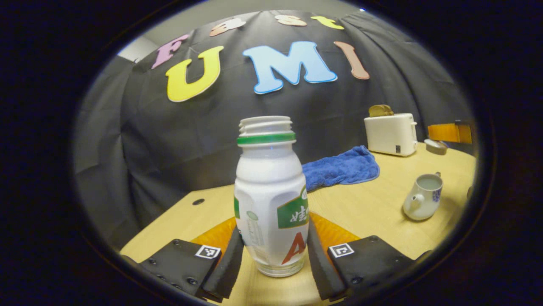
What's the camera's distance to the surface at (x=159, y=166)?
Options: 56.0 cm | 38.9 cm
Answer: 56.0 cm
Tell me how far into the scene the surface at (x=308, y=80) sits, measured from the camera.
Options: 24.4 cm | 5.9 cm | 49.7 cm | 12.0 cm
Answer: 49.7 cm
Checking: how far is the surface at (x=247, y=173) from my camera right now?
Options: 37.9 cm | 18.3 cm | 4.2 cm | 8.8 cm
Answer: 8.8 cm
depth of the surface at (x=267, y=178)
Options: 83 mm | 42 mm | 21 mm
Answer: 83 mm
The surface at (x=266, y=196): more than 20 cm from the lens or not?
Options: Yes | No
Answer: No
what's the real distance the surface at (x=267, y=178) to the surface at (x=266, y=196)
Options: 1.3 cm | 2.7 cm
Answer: 1.3 cm
